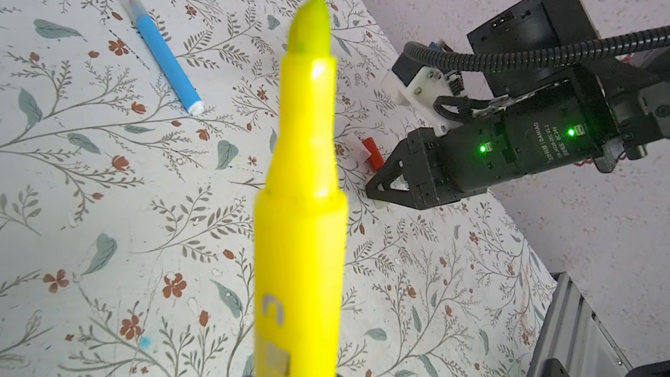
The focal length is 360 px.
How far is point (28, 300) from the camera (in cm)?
20.0
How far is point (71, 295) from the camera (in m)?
0.21
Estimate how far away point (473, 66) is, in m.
0.25
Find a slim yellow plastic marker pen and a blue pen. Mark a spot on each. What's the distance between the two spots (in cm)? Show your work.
Slim yellow plastic marker pen: at (301, 201), depth ~ 5.3 cm
Blue pen: at (176, 76), depth ~ 32.0 cm
Difference in the image plane ~ 14.2 cm
Depth difference = 32.0 - 5.3 = 26.7 cm
Straight-line distance = sqrt(difference in the image plane**2 + depth difference**2) = sqrt(14.2**2 + 26.7**2) = 30.2 cm
